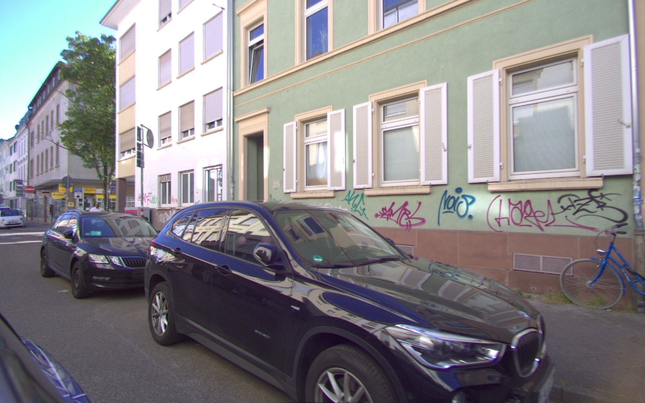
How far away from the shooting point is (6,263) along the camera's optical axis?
9.08 metres

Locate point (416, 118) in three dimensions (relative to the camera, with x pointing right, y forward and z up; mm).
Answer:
(2025, 6893, 1643)

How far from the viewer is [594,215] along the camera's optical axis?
484cm

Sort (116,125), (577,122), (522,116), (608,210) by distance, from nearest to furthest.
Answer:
(608,210), (577,122), (522,116), (116,125)

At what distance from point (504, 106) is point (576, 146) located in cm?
120

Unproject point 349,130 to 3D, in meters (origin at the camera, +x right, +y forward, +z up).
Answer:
(0.75, 7.76, 1.58)

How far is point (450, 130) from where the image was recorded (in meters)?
6.22

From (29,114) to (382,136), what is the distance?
170ft

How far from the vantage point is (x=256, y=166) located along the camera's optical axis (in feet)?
36.5

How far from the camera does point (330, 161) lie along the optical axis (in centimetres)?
811

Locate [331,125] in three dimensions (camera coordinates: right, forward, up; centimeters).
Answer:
(34, 809, 175)

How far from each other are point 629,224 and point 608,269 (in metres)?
0.68

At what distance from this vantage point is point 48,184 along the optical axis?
28925 mm

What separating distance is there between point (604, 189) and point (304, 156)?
6.25 meters

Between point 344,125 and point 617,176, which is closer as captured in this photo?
point 617,176

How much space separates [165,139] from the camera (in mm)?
15185

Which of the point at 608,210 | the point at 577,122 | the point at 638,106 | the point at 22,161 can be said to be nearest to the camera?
the point at 638,106

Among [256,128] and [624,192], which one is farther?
[256,128]

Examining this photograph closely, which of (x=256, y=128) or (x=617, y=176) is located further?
(x=256, y=128)

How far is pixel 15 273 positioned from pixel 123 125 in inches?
488

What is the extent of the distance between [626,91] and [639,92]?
0.44ft

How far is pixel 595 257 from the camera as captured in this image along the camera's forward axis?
4.59 m

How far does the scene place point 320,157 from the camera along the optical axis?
878cm
